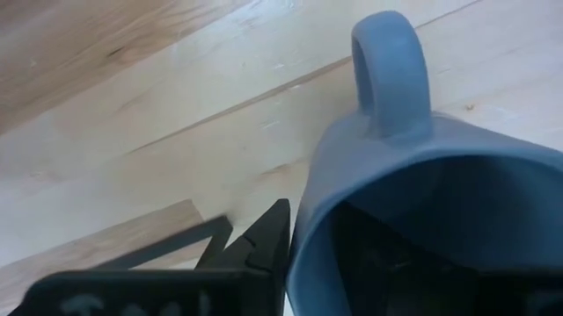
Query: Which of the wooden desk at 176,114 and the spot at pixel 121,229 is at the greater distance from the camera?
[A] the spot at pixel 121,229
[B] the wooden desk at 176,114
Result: [A] the spot at pixel 121,229
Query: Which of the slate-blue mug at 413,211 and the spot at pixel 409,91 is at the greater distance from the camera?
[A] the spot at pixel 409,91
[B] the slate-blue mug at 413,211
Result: [B] the slate-blue mug at 413,211
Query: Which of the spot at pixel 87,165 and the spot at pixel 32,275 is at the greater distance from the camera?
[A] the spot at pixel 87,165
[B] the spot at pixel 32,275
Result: [B] the spot at pixel 32,275
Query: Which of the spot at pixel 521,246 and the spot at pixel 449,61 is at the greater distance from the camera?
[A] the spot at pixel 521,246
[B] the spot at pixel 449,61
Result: [B] the spot at pixel 449,61
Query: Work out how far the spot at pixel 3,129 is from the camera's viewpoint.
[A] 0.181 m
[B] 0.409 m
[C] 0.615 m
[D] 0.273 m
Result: [A] 0.181 m
